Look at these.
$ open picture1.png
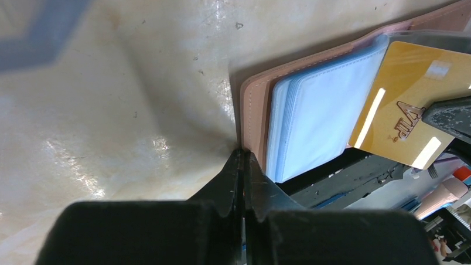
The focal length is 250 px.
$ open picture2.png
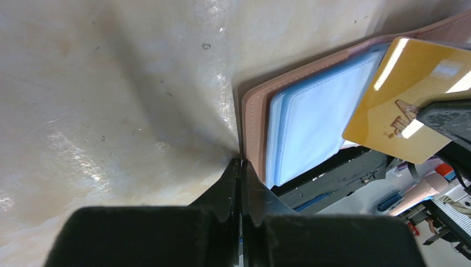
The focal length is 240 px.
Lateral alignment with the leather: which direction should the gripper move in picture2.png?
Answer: Right
